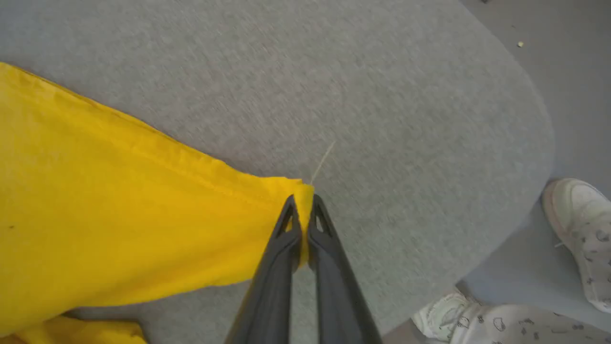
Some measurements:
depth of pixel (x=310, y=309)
About 135 mm from the camera.
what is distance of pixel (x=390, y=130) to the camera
143 mm.
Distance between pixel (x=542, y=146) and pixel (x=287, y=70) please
It's about 173 mm.
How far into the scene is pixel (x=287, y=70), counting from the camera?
It's roughly 148 mm from the lens.
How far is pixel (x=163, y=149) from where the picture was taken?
It's 133 mm away.
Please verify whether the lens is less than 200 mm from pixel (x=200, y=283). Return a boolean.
True
